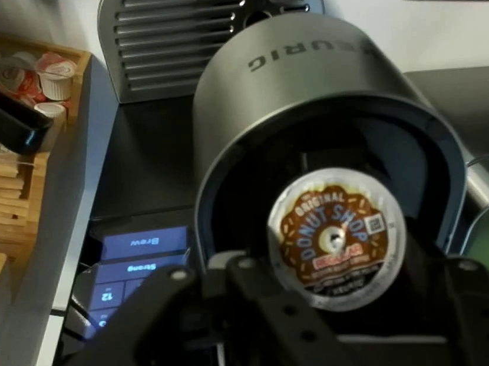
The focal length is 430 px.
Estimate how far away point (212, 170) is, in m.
0.166
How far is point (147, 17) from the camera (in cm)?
36.6
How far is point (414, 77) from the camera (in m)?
0.464
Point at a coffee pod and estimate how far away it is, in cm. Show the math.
Location: (337, 225)
Edge pixels: (336, 168), (336, 311)
Apparent size = 311 - 168 = 143 px
Real size ~ 5.1 cm
Distance = focal length * real size / apparent size = 430 * 5.1 / 143 = 15.3 cm
